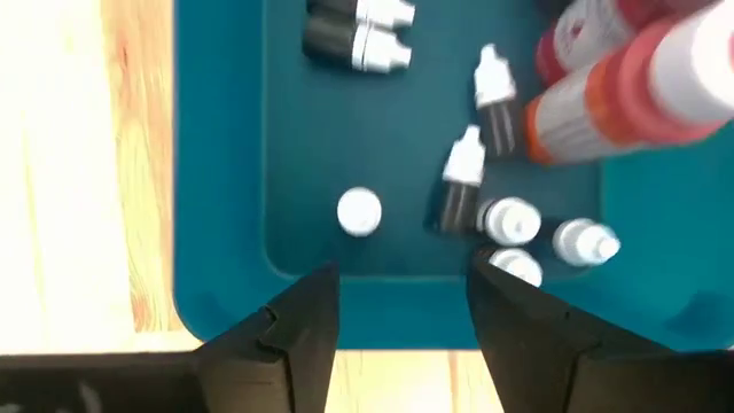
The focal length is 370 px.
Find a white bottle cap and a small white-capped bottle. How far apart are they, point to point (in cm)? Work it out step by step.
White bottle cap: pixel (587, 244), depth ≈ 14.0 cm
Small white-capped bottle: pixel (508, 218), depth ≈ 14.3 cm
Offset across the image ≈ 3.1 cm
Depth offset = 14.3 - 14.0 = 0.3 cm
Distance = √(offset across the image² + depth offset²) = √(3.1² + 0.3²) = 3.1 cm
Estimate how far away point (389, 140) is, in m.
0.186
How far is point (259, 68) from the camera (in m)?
0.184
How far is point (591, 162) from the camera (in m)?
0.185
